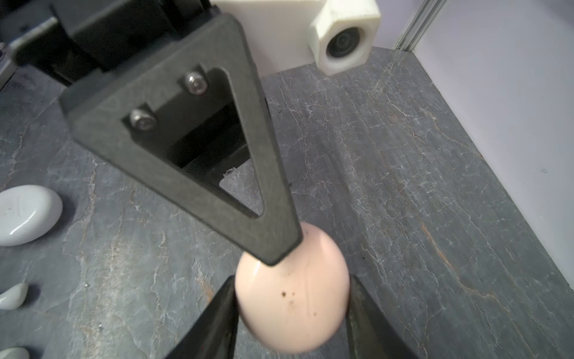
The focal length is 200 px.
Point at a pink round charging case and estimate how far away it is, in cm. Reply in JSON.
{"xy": [291, 299], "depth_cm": 7.8}
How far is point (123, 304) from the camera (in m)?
0.17
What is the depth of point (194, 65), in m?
0.06
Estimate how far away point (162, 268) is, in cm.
18.6
